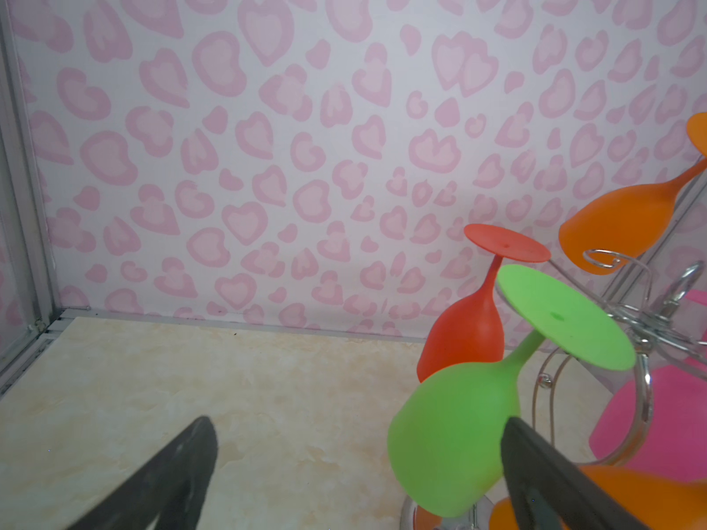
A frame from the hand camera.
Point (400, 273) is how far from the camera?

Close to 625 mm.

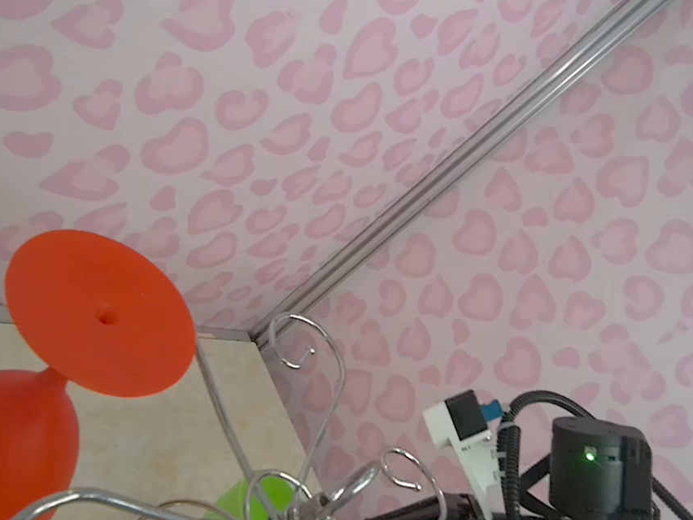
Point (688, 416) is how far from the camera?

Close to 692 mm.

